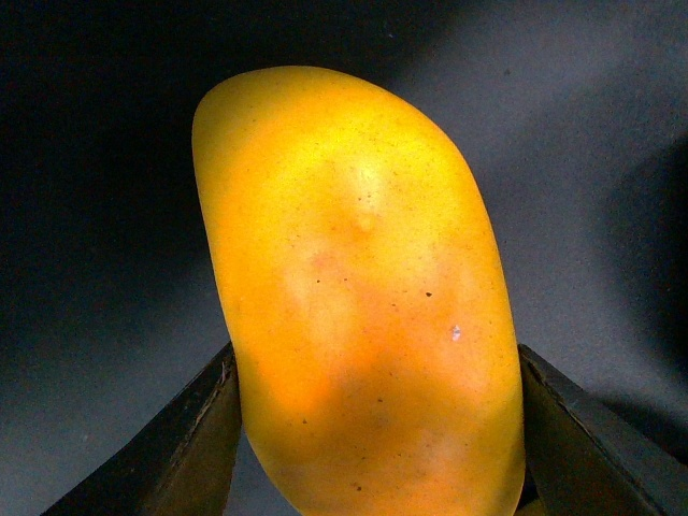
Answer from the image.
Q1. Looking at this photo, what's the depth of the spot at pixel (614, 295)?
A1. I'd say 6 inches.

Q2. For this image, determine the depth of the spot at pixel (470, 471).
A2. The camera is 3 inches from the spot at pixel (470, 471).

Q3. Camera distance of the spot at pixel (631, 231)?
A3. Close to 5 inches.

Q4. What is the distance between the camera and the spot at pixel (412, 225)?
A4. It's about 3 inches away.

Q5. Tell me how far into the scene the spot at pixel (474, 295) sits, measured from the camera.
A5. Roughly 3 inches.

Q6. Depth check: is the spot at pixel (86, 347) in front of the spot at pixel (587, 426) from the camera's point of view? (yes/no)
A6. No

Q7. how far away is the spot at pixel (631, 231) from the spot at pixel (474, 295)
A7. About 4 inches.

